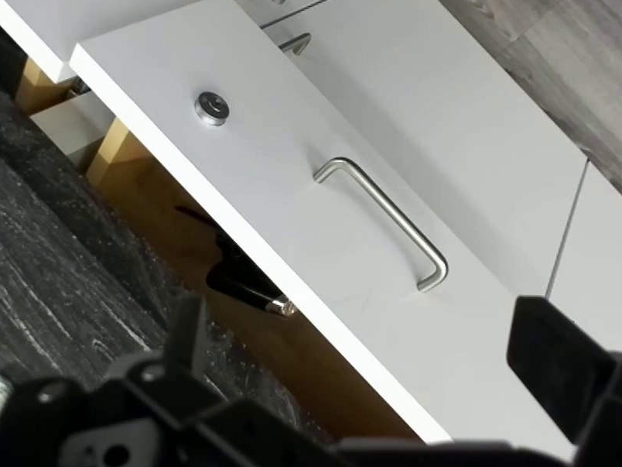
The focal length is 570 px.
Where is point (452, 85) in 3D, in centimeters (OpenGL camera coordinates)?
(20.8, 21.9, -88.1)

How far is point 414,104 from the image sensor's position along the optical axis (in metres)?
0.771

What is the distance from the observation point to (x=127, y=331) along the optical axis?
0.362 meters

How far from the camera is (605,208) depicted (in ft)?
3.283

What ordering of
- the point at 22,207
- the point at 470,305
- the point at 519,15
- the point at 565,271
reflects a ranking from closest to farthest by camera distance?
1. the point at 22,207
2. the point at 470,305
3. the point at 565,271
4. the point at 519,15

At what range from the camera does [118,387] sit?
0.362 feet

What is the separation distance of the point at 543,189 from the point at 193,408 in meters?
0.872

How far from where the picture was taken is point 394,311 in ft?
1.262

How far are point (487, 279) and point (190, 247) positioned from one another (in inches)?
9.97

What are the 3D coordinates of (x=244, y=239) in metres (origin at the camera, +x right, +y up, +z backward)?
(-0.042, -0.004, -0.353)

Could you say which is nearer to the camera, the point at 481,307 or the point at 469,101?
the point at 481,307

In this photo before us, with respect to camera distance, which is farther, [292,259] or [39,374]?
[39,374]

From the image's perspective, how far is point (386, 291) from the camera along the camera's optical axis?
1.281ft

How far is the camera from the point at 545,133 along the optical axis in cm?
101.4

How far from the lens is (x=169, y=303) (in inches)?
14.04

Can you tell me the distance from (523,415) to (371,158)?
210mm

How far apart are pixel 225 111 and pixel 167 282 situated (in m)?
0.120

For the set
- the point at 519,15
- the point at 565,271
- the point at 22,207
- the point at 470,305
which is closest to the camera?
the point at 22,207

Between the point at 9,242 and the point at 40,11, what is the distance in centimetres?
15.8

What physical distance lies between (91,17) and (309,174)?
18.7cm

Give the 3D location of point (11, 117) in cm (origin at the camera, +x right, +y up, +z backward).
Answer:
(-19.8, 7.7, -36.0)

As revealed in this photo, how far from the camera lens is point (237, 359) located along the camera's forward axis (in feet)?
1.203

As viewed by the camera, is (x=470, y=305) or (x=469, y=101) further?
(x=469, y=101)
